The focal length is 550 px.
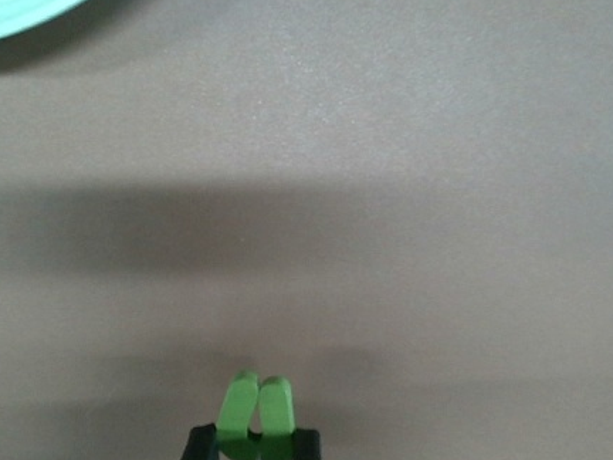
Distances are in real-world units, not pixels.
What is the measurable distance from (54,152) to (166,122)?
37 millimetres

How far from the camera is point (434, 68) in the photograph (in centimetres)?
18.0

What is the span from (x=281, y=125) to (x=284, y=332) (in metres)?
0.069

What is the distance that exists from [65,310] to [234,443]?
78 mm

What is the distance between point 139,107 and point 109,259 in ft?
0.165

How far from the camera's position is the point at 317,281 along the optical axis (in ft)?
0.610

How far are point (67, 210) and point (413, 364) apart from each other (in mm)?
128

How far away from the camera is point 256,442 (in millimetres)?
147

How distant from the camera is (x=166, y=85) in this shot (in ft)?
0.576

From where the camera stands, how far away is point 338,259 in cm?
18.5

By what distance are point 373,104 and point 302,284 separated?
0.208 feet

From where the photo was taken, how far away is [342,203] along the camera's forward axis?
0.602 feet

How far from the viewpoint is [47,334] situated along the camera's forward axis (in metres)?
0.182

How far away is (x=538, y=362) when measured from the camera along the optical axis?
0.637 feet

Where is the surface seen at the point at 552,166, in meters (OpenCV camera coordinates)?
(0.082, -0.021, 0.186)

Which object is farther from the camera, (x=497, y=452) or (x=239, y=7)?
(x=497, y=452)

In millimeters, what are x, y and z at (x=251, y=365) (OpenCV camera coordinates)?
(-19, 47, 188)

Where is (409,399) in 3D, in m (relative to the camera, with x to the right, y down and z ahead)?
(0.036, 0.060, 0.193)

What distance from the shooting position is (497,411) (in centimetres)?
19.5

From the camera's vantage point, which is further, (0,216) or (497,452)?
(497,452)
